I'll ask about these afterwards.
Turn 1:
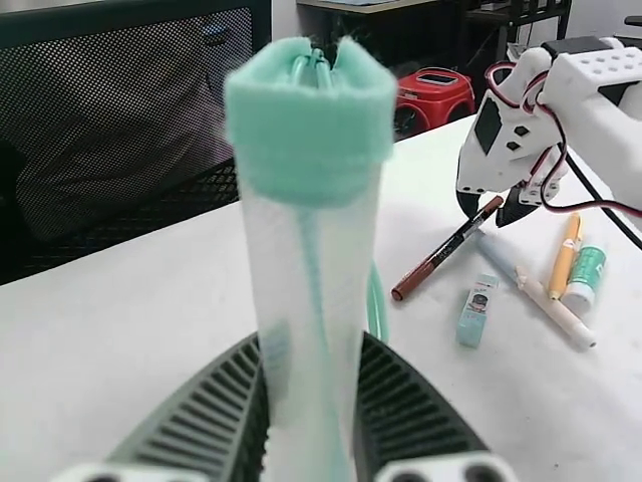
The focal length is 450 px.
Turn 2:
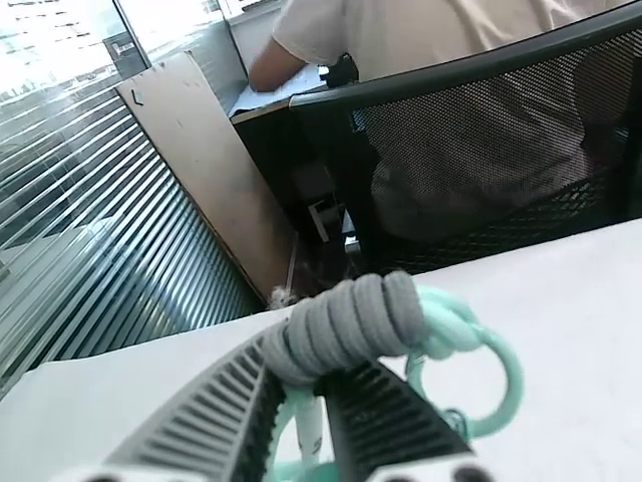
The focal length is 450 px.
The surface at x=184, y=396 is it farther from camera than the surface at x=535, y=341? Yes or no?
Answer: no
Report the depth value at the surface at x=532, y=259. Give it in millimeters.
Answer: 447mm
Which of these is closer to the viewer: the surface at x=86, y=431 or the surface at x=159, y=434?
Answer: the surface at x=159, y=434
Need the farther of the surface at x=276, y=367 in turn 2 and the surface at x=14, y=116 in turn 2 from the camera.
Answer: the surface at x=14, y=116 in turn 2
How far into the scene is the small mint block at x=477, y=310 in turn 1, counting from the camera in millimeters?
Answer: 316mm
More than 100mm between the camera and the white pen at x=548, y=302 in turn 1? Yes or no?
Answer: yes
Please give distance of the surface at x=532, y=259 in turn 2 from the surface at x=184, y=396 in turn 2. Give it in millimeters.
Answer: 420mm
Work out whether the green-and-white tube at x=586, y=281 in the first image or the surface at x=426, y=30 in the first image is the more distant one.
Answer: the surface at x=426, y=30 in the first image
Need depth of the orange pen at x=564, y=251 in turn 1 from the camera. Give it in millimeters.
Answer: 358mm
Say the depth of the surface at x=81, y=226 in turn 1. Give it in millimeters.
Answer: 683mm
